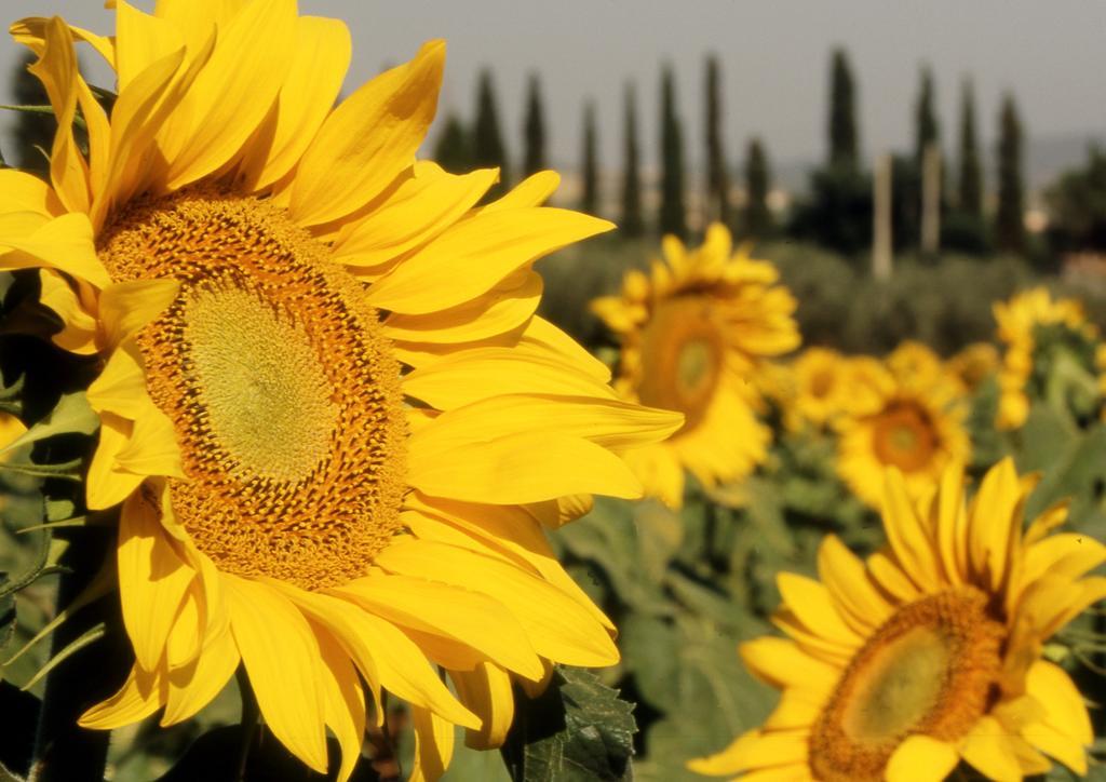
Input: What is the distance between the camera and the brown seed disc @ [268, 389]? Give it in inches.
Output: 32.4 in
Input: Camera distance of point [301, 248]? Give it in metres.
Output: 0.828 m
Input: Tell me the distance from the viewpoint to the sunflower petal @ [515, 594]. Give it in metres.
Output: 0.821 m
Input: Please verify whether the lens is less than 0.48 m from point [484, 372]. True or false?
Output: False
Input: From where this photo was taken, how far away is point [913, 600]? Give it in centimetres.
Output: 88.3 cm
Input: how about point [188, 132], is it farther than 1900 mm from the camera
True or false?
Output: False
